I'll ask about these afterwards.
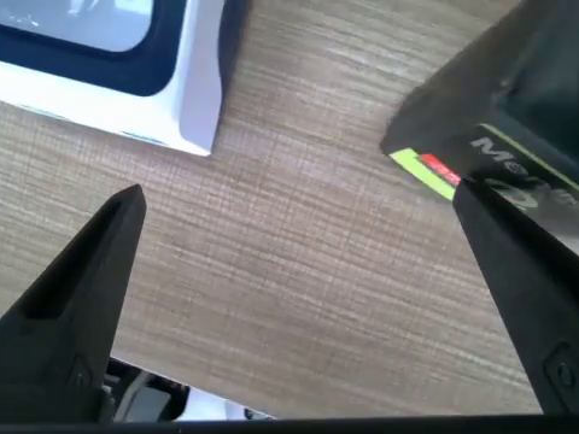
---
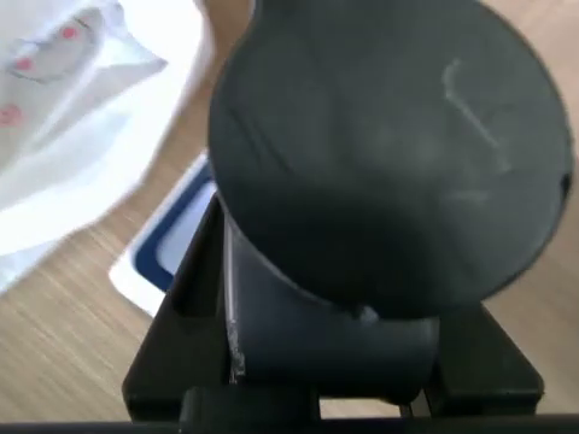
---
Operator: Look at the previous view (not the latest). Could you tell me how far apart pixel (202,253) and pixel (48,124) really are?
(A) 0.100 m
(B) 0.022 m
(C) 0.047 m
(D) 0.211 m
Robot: (A)
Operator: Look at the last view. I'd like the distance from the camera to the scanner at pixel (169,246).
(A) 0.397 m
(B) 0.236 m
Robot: (B)
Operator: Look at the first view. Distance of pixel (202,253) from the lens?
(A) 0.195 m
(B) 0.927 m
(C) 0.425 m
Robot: (A)
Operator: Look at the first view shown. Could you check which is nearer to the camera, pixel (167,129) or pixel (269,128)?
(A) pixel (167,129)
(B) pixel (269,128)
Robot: (A)
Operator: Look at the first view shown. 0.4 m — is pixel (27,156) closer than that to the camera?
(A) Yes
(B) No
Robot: (A)
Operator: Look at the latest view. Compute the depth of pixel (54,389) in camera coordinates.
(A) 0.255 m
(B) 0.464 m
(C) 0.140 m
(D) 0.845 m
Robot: (A)
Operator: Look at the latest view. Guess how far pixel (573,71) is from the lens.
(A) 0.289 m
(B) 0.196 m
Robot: (A)
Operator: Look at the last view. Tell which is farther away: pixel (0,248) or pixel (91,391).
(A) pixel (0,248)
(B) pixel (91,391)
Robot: (B)
